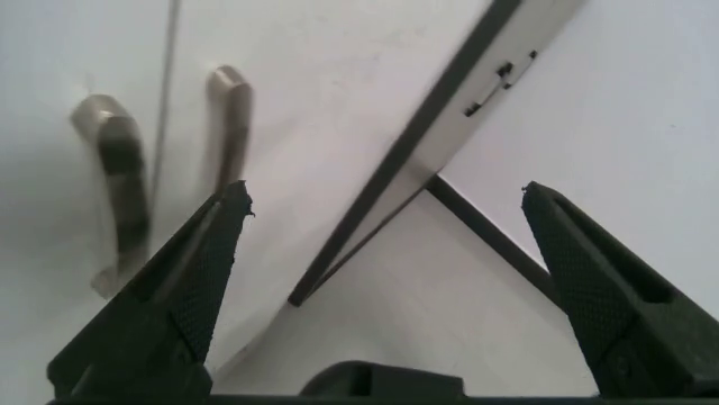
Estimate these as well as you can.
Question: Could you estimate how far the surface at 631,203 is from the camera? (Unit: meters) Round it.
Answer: Around 1.11 m

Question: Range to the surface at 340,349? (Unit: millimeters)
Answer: Around 892 mm

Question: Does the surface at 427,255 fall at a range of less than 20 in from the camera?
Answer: No

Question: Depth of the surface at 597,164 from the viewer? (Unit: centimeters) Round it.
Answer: Around 110 cm

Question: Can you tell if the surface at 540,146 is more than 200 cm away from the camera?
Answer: No

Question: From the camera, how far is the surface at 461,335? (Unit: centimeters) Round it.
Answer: Around 112 cm

